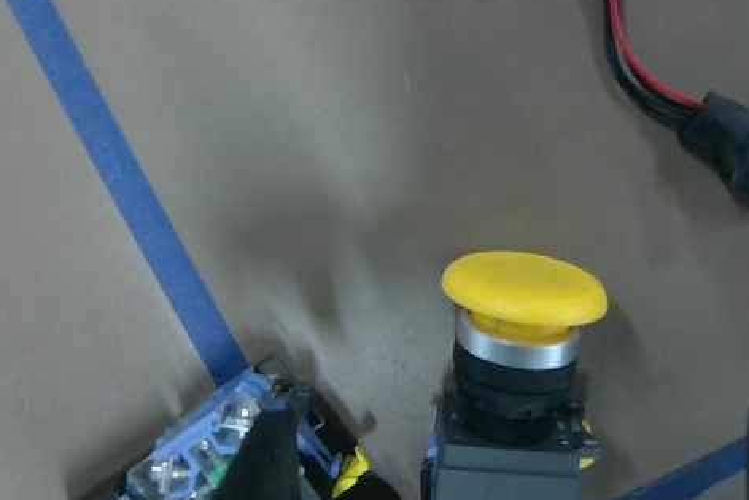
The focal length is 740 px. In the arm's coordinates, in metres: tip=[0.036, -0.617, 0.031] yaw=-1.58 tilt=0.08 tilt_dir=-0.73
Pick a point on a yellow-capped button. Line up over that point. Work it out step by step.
Yellow-capped button: at (523, 298)
Spot straight below the gripper: (512, 411)
Error right in the image ≈ 0.003 m
Error up in the image ≈ 0.026 m
Image right, in the arm's axes = (cos(yaw), sin(yaw)) = (cos(-1.58), sin(-1.58)) = (-0.009, -1.000)
Image up, in the arm's axes = (-sin(yaw), cos(yaw)) = (1.000, -0.009)
Move = error right * image right + error up * image up = 0.003 * (-0.009, -1.000) + 0.026 * (1.000, -0.009) = (0.026, -0.003) m
Goal = tip + move = (0.036, -0.617) + (0.026, -0.003) = (0.062, -0.620) m
Length of the move = sqrt(0.026^2 + (-0.003)^2) = 0.026 m
Already lined up (within 0.02 m)? 0.026 >= 0.02, so no
